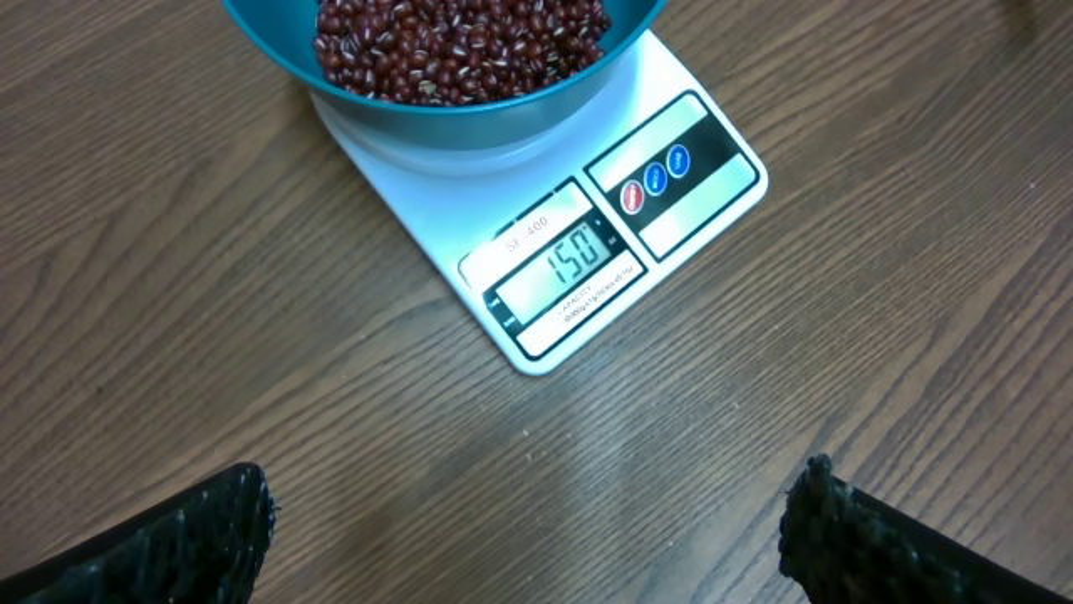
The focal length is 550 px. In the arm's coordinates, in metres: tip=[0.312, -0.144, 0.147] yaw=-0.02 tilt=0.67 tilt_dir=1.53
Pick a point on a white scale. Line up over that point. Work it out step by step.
White scale: pixel (557, 220)
Where the gripper would land: (531, 452)
Error right in the image ≈ 0.010 m
Error up in the image ≈ 0.103 m
Image right, in the arm's axes = (cos(yaw), sin(yaw)) = (cos(-0.02), sin(-0.02)) = (1.000, -0.020)
Image up, in the arm's axes = (-sin(yaw), cos(yaw)) = (0.020, 1.000)
Move = error right × image right + error up × image up = 0.010 × (1.000, -0.020) + 0.103 × (0.020, 1.000) = (0.012, 0.103) m
Target = tip + move = (0.312, -0.144) + (0.012, 0.103) = (0.324, -0.041) m
Length of the move = √(0.012² + 0.103²) = 0.104 m
Lined up before the move (within 0.02 m)? 0.104 ≥ 0.02, so no
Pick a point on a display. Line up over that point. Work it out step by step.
Display: pixel (557, 269)
Where the gripper would land: (531, 452)
Error right in the image ≈ 0.010 m
Error up in the image ≈ 0.081 m
Image right, in the arm's axes = (cos(yaw), sin(yaw)) = (cos(-0.02), sin(-0.02)) = (1.000, -0.020)
Image up, in the arm's axes = (-sin(yaw), cos(yaw)) = (0.020, 1.000)
Move = error right × image right + error up × image up = 0.010 × (1.000, -0.020) + 0.081 × (0.020, 1.000) = (0.012, 0.081) m
Target = tip + move = (0.312, -0.144) + (0.012, 0.081) = (0.324, -0.063) m
Length of the move = √(0.012² + 0.081²) = 0.082 m
Lined up before the move (within 0.02 m)? 0.082 ≥ 0.02, so no
